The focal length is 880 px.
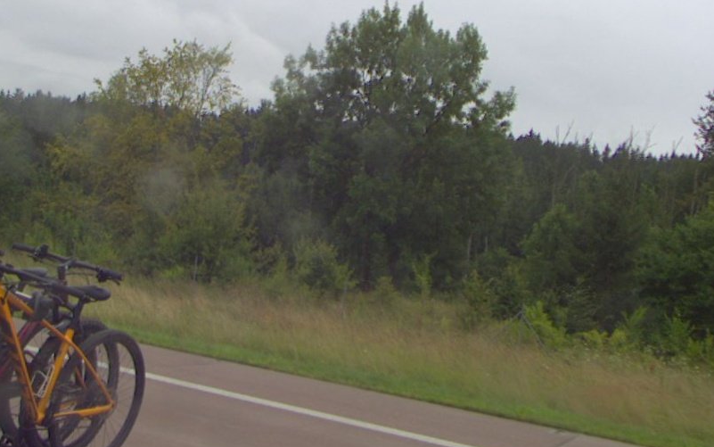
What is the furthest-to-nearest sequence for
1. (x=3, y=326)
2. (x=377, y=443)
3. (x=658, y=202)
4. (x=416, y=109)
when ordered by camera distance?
(x=658, y=202)
(x=416, y=109)
(x=377, y=443)
(x=3, y=326)

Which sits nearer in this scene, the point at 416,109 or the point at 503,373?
the point at 503,373

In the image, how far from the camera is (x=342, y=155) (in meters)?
39.1

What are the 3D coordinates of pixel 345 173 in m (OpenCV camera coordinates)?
(-0.65, -2.30, 42.88)

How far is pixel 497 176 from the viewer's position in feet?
141

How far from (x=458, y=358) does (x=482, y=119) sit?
22.9 metres

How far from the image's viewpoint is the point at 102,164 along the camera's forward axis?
48162 mm

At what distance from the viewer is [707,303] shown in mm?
34810

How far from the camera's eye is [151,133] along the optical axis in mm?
43572

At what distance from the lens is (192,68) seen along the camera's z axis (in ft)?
150

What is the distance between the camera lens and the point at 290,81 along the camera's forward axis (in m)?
44.7

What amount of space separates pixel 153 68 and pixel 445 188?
18.5m

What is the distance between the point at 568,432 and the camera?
11.2 meters

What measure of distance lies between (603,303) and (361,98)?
50.6 feet

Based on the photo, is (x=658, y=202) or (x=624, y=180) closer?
(x=624, y=180)

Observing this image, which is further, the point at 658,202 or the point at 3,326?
the point at 658,202

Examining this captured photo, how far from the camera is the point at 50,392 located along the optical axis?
121 inches

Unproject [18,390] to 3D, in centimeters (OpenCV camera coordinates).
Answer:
(-121, 57, 299)

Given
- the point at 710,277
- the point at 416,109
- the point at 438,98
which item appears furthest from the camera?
the point at 438,98

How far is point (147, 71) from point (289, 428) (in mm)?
41226

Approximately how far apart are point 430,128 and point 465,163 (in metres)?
2.88

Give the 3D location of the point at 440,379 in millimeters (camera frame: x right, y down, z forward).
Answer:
(1427, 2639, 15755)

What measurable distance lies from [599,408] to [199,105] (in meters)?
35.6
